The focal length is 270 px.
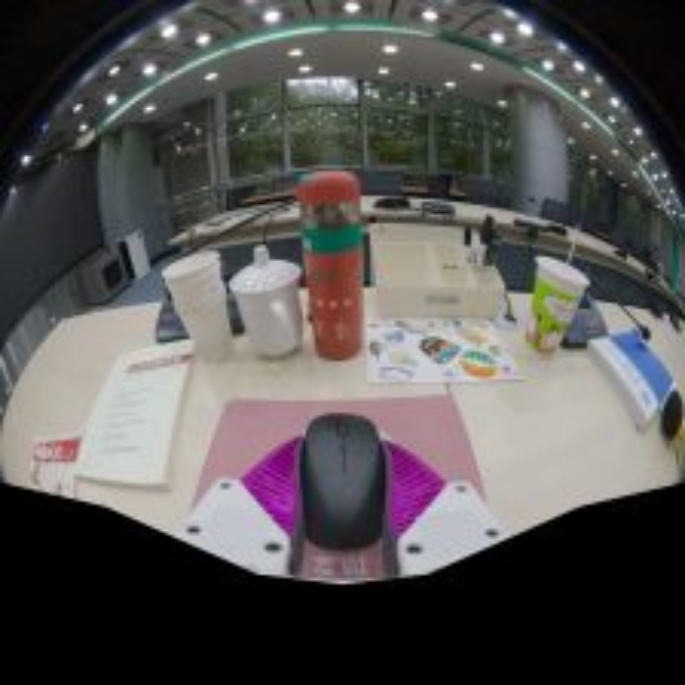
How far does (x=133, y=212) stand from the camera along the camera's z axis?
114.69 inches

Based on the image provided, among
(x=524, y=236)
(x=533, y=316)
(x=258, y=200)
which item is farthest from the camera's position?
(x=258, y=200)

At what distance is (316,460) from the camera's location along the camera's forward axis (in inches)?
5.30

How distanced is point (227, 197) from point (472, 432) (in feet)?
14.941

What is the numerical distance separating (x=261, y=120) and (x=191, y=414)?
5091 mm

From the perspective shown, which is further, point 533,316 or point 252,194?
point 252,194

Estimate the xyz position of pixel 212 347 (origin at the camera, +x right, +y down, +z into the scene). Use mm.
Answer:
(-180, 7, 339)

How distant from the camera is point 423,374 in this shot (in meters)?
0.315

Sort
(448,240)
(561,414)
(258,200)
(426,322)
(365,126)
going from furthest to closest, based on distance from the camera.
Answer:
(365,126), (258,200), (448,240), (426,322), (561,414)

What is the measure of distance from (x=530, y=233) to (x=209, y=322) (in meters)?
1.721

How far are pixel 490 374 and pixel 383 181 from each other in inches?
90.20

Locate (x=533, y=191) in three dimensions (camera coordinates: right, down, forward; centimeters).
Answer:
(267.7, -211.4, 253.2)

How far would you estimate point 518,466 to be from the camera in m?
0.198

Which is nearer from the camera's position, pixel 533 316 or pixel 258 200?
pixel 533 316

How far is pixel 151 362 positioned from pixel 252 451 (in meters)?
0.247

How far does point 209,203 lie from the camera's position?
3.958 meters

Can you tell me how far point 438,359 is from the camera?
335 millimetres

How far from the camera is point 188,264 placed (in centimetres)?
28.8

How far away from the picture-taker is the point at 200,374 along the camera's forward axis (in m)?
0.331

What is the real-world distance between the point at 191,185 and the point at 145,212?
3.291 feet

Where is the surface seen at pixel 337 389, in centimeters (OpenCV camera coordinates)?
(-0.6, 5.5, 30.3)

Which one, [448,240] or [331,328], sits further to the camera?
[448,240]

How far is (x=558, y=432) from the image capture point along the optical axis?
0.710ft
